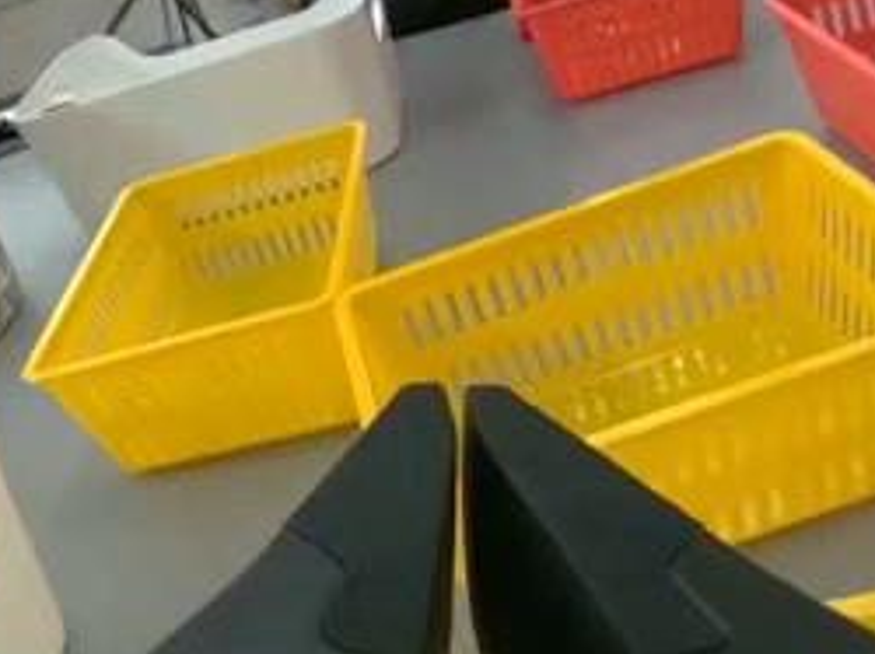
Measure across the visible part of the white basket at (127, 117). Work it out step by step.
Physical size ≈ 21.4 cm
Edge pixels: (39, 163), (392, 49)
Apparent size = √((392 - 39)² + (163 - 49)²) = 371 px
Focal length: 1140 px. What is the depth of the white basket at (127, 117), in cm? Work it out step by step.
Distance from the camera = focal length · physical size / apparent size = 1140 · 21.4 / 371 = 65.8 cm
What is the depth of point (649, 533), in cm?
7.4
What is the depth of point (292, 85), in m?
0.62
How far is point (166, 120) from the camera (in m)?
0.64
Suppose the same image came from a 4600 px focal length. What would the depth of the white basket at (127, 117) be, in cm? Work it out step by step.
Distance from the camera = focal length · physical size / apparent size = 4600 · 21.4 / 371 = 265.3 cm
